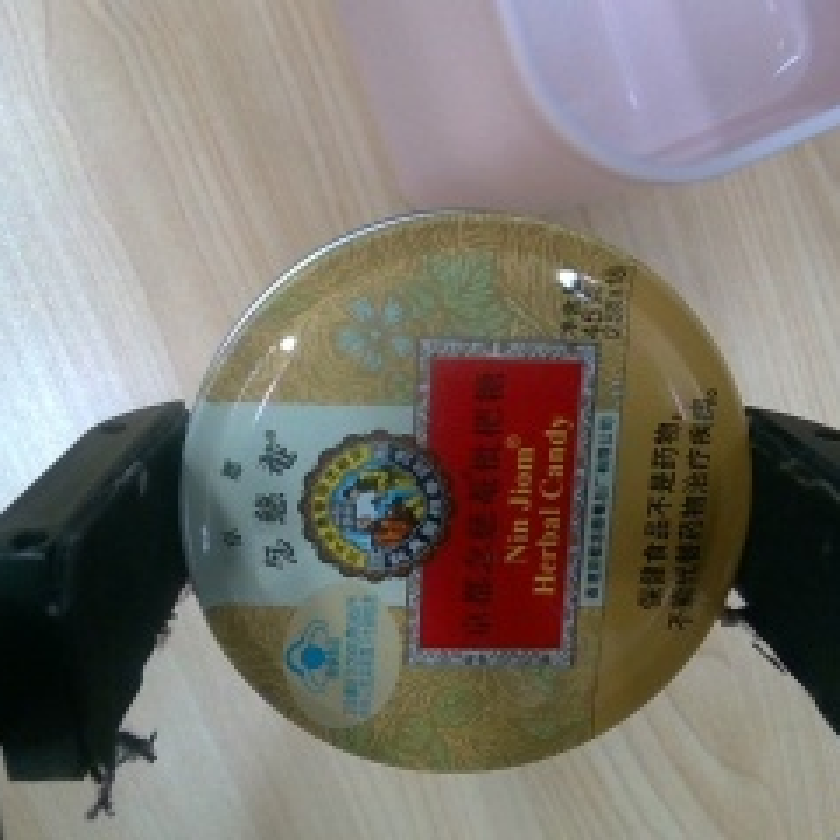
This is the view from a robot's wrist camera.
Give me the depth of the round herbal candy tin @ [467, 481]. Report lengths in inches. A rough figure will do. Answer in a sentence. In camera coordinates, the round herbal candy tin @ [467, 481] has a depth of 3 in.
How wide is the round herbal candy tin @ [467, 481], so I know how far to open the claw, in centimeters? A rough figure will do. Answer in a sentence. The estimated width of the round herbal candy tin @ [467, 481] is 6 cm.
